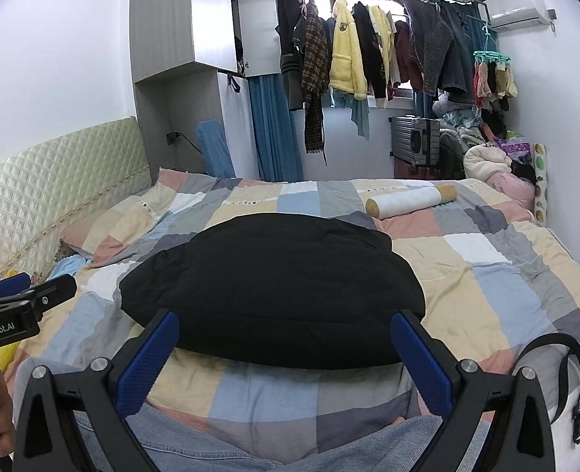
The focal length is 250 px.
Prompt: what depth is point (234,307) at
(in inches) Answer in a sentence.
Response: The depth of point (234,307) is 13.0 inches.

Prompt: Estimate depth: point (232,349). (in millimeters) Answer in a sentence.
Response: The camera sees point (232,349) at a depth of 329 millimeters.

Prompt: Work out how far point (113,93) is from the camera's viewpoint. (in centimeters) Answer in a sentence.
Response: Point (113,93) is at a depth of 107.3 centimeters.

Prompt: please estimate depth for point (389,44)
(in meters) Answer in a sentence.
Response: In camera coordinates, point (389,44) has a depth of 1.172 meters.

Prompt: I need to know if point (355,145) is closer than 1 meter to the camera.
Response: no

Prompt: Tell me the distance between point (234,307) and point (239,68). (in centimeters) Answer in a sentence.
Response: Point (234,307) and point (239,68) are 213.7 centimeters apart.

